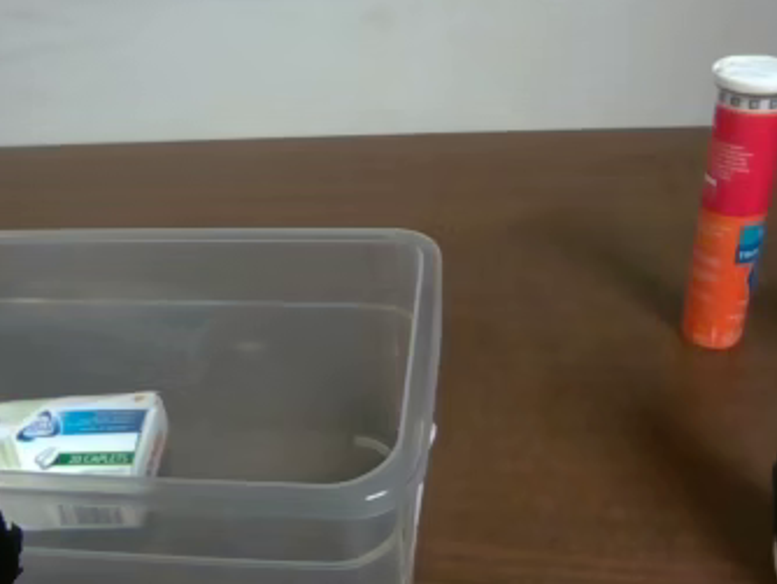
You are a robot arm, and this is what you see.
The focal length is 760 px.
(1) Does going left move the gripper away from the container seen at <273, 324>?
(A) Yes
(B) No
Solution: (B)
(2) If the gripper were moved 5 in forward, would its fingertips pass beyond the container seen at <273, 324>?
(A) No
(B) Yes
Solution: (A)
